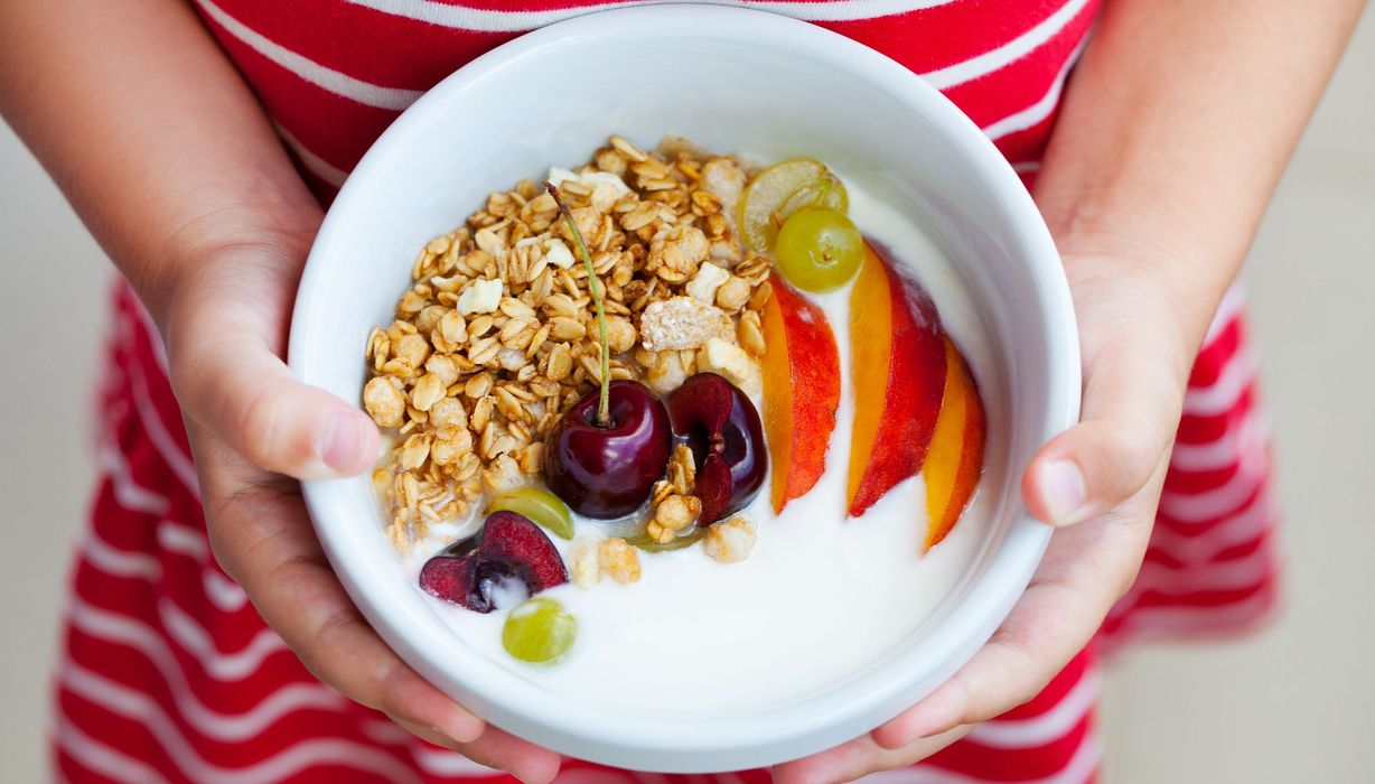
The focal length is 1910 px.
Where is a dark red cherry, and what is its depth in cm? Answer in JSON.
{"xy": [719, 444], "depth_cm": 34.7}
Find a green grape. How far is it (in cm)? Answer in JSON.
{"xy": [819, 249], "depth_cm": 36.1}
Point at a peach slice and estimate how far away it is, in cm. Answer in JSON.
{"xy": [891, 380], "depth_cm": 35.5}
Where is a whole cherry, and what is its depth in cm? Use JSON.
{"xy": [605, 428], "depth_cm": 34.7}
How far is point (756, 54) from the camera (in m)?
0.36
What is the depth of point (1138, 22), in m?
0.41
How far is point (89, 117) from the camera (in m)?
0.40
